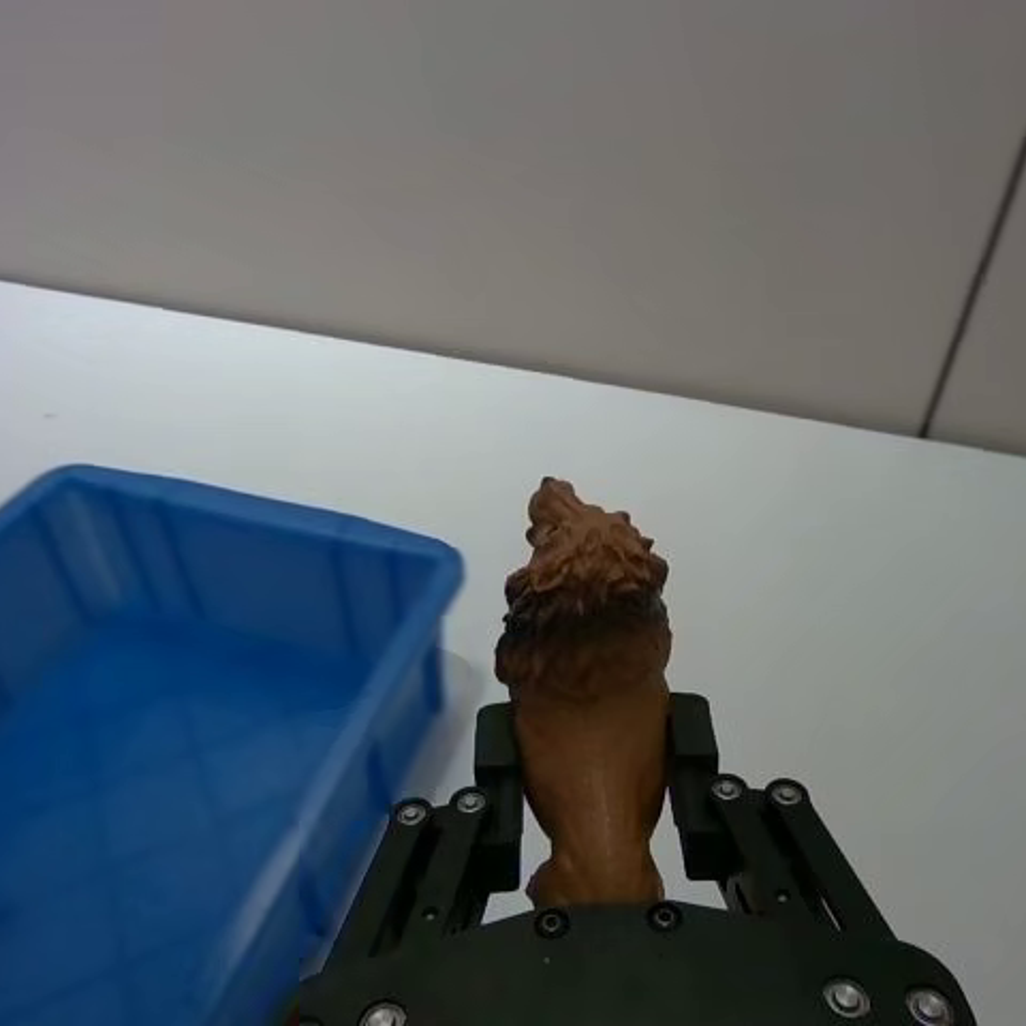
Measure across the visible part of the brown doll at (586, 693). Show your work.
Real size ≈ 3.1 cm
Edges: (508, 691), (667, 696)
Apparent size = √((667 - 508)² + (696 - 691)²) = 159 px
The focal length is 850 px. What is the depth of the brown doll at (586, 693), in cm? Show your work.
Distance = focal length · real size / apparent size = 850 · 3.1 / 159 = 16.6 cm
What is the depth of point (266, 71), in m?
0.479
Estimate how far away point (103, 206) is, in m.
0.561
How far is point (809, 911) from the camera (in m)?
0.129
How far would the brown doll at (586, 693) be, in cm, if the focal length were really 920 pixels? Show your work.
Distance = focal length · real size / apparent size = 920 · 3.1 / 159 = 17.9 cm
